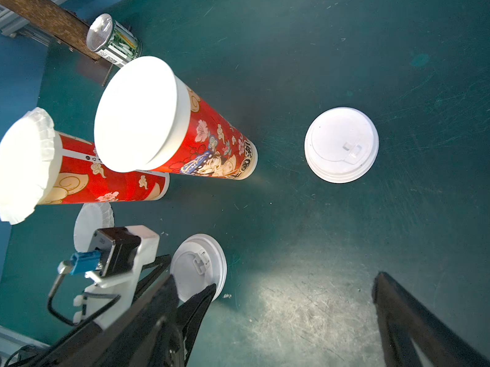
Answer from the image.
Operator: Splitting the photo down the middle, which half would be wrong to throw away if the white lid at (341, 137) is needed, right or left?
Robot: Right
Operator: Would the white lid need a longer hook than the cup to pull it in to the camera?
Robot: Yes
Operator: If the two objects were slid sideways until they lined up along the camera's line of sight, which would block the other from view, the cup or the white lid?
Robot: The cup
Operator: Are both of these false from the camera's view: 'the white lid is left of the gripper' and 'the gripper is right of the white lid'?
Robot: Yes
